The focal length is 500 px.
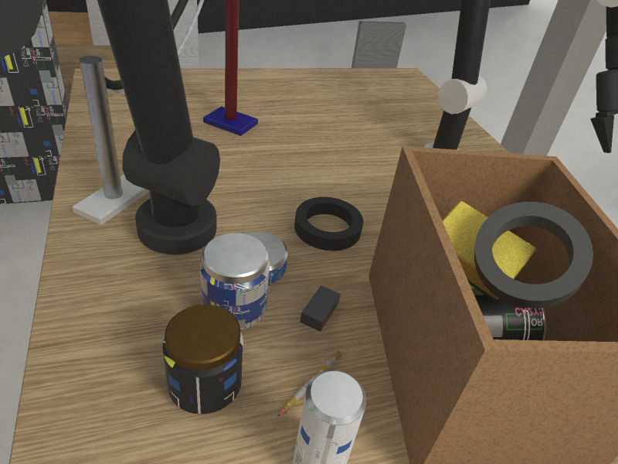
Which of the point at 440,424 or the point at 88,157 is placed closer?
the point at 440,424

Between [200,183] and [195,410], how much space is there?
0.301m

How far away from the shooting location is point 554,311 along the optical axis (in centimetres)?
59.8

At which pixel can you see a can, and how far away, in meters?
[329,418], 0.409 meters

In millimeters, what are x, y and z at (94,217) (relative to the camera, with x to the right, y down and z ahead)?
(-326, -22, 755)

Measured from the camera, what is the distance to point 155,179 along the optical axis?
0.659 meters

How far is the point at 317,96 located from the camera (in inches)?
47.54

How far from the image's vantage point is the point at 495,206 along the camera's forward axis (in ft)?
2.154

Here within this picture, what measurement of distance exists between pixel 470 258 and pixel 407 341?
0.373ft

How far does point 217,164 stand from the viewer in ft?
2.338

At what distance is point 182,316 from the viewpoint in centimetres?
52.3

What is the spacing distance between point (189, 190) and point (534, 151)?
1500 millimetres

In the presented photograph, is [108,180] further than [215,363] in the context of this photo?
Yes

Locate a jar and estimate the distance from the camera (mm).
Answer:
[203,358], 486 mm

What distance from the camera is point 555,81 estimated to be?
1.607 metres

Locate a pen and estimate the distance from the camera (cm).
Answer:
(302,390), 56.9 cm

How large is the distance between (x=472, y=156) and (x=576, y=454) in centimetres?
33.8

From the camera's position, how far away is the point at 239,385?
55.2 centimetres

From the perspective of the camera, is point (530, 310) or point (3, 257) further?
point (3, 257)

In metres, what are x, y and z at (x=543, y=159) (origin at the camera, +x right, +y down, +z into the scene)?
(0.290, -0.089, 0.614)
